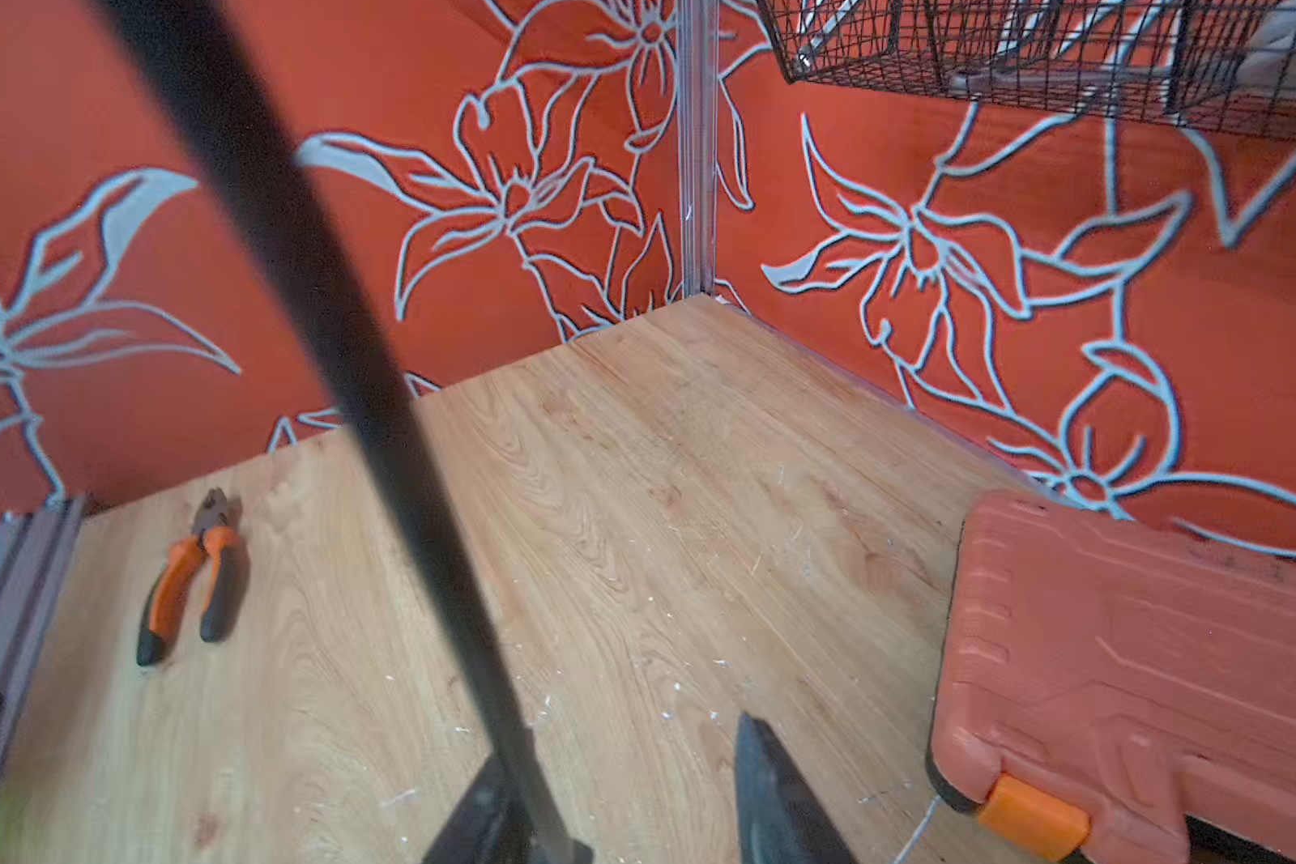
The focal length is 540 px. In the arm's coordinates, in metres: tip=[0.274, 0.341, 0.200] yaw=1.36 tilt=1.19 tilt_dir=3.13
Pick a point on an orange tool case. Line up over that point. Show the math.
Orange tool case: at (1186, 695)
Going straight down, the gripper lands at: (841, 853)
Offset right in the image ≈ 0.149 m
Offset up in the image ≈ 0.049 m
Image right, in the arm's axes = (cos(yaw), sin(yaw)) = (cos(1.36), sin(1.36)) = (0.209, 0.978)
Image up, in the arm's axes = (-sin(yaw), cos(yaw)) = (-0.978, 0.209)
Move = offset right × image right + offset up × image up = 0.149 × (0.209, 0.978) + 0.049 × (-0.978, 0.209) = (-0.017, 0.156) m
New position = tip + move = (0.274, 0.341) + (-0.017, 0.156) = (0.257, 0.497) m
Distance to move = √((-0.017)² + 0.156²) = 0.157 m
Already lined up (within 0.02 m)? 0.157 ≥ 0.02, so no
